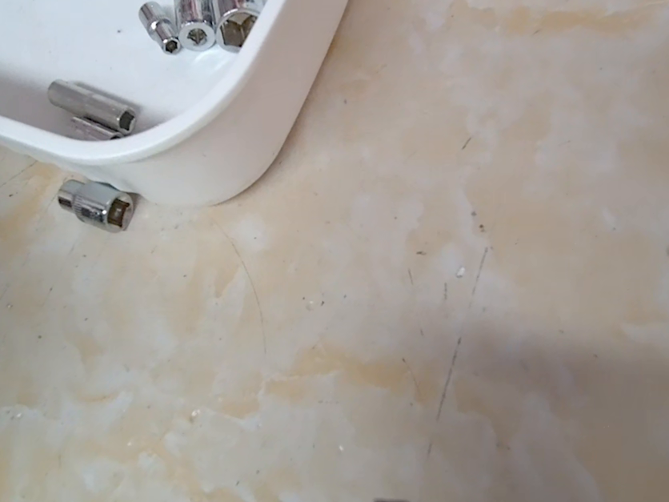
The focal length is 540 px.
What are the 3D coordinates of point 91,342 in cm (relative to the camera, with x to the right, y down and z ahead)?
(-9.9, 3.4, 21.1)

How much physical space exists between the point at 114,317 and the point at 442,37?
0.569 ft

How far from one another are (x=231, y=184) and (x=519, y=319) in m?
0.110

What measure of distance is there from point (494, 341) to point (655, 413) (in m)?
0.048

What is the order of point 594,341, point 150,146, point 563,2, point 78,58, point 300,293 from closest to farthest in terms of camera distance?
1. point 150,146
2. point 594,341
3. point 300,293
4. point 563,2
5. point 78,58

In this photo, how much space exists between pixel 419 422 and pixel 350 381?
0.026 m

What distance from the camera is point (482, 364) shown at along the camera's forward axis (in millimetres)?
182

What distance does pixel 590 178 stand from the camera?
0.197 meters

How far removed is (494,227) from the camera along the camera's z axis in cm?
19.7

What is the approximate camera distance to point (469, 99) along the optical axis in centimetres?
21.6

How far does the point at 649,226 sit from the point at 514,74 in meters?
0.072

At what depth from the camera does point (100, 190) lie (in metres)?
0.217

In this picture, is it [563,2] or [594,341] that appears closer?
[594,341]

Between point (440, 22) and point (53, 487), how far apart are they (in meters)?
0.231

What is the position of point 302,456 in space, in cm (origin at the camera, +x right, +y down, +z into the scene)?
(-1.2, 6.5, 18.2)

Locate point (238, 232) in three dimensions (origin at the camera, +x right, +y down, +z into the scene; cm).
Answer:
(-4.0, -0.7, 21.5)

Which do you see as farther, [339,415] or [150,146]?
[339,415]

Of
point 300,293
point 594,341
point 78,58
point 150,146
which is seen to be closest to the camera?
point 150,146

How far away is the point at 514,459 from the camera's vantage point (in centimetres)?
17.2

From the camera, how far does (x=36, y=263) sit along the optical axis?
0.228 meters

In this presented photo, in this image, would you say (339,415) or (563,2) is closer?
(339,415)

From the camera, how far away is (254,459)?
0.606 ft

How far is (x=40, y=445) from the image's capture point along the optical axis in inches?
7.87
